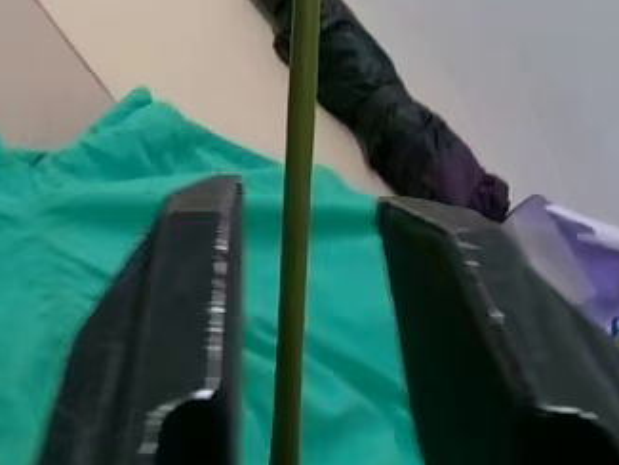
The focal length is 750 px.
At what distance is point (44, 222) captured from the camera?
295 mm

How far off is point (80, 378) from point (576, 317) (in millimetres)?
45

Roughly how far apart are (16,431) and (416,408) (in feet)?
0.57

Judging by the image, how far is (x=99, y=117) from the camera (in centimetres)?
38.6

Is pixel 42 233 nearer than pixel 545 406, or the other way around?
pixel 545 406

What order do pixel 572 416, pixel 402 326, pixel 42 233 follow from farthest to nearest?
pixel 42 233, pixel 402 326, pixel 572 416

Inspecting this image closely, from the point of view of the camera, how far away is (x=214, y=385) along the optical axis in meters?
0.06

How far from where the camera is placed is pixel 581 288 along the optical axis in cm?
49.7

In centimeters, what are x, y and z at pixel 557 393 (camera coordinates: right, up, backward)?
(2.0, -1.3, -6.4)

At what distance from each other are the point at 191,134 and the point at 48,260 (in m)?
0.15

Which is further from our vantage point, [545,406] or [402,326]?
[402,326]

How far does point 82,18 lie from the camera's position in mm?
444

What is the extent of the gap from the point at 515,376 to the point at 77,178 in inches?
11.44

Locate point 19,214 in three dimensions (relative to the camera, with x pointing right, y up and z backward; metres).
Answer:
(-0.113, 0.007, -0.289)

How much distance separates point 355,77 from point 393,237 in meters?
0.48

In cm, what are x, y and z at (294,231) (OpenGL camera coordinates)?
(-0.3, 0.0, -12.7)

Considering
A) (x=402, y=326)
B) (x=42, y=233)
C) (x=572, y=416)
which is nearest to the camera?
(x=572, y=416)

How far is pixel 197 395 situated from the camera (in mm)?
61

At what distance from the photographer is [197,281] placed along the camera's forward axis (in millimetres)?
72

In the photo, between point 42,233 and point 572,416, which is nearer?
point 572,416

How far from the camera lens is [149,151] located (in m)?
0.37

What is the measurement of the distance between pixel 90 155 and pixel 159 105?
65 mm

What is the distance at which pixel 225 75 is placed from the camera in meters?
0.51
